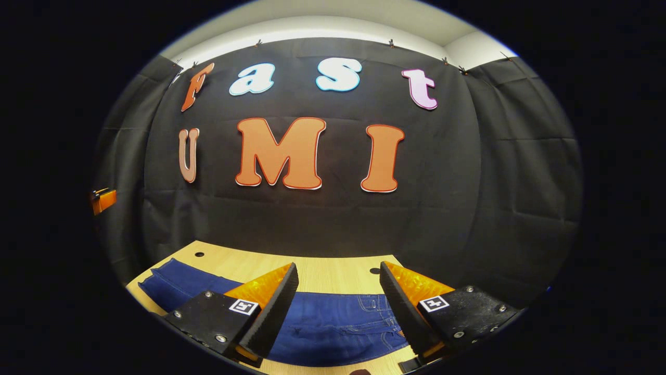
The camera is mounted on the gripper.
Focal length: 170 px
what depth is the wooden table @ 327,275 at
Answer in centimetres. Number only. -> 60.0
what depth is point 389,129 at
Answer in centimetres. Number only. -> 66.7
what depth is point 401,70 at
Answer in centimetres. Number only. -> 62.7
what depth is point 225,211 at
Answer in centimetres. Number only. -> 67.7
what depth is point 318,110 at
Answer in centimetres. Number only. -> 63.8
what depth is point 342,80 at
Answer in centimetres. Number only. -> 62.6
